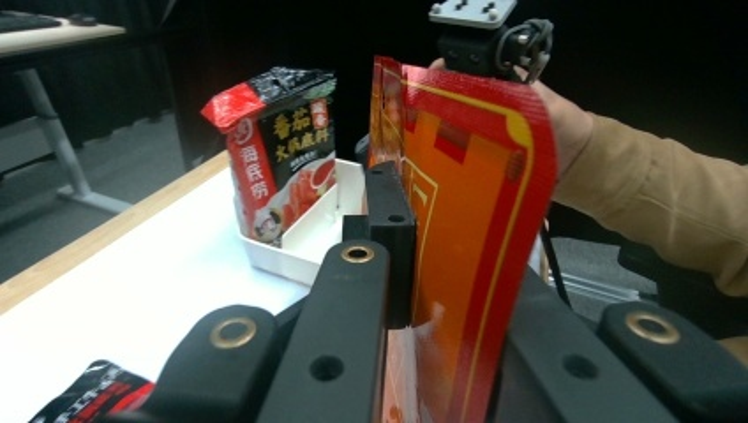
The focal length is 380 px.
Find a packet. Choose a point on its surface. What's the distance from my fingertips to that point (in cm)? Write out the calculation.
Where the fingertips would meet: at (390, 195), depth ≈ 10.8 cm
Packet: at (270, 113), depth ≈ 38.5 cm
Ahead = object depth - fingertip depth = 38.5 - 10.8 = 27.7 cm
Right of the fingertips ≈ -10.8 cm
Down from the fingertips ≈ -9.4 cm
Distance = √(ahead² + right² + down²) = √(27.7² + (-10.8)² + (-9.4)²) = 31.2 cm
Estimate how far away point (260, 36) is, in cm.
117.7
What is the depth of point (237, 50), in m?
1.250
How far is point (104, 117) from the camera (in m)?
2.130
